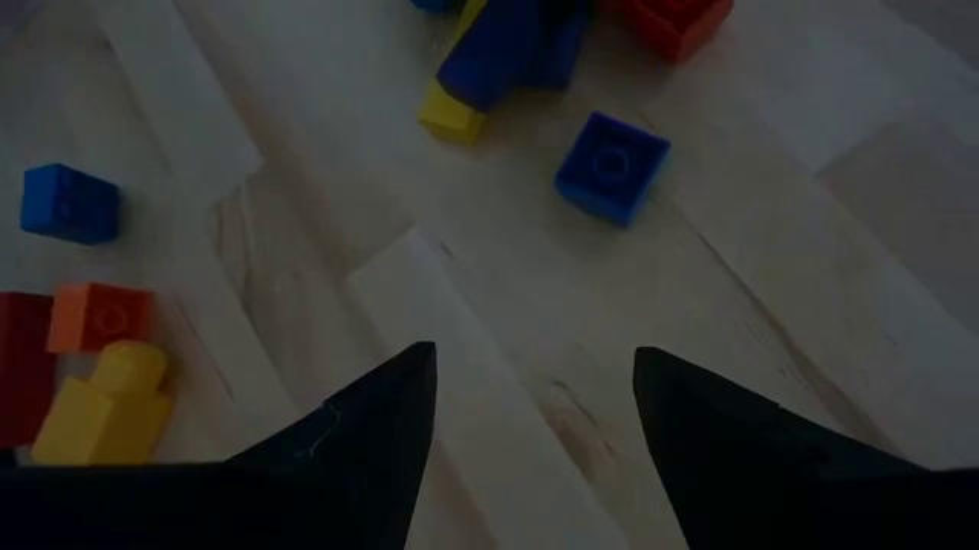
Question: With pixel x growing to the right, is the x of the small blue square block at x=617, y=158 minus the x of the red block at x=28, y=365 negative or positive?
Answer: positive

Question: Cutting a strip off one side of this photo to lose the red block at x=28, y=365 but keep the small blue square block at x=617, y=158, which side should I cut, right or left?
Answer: left

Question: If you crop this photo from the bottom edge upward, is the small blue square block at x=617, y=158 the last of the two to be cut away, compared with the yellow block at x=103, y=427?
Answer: yes

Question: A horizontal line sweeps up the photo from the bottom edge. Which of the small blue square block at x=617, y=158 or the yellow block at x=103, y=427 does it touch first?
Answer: the yellow block

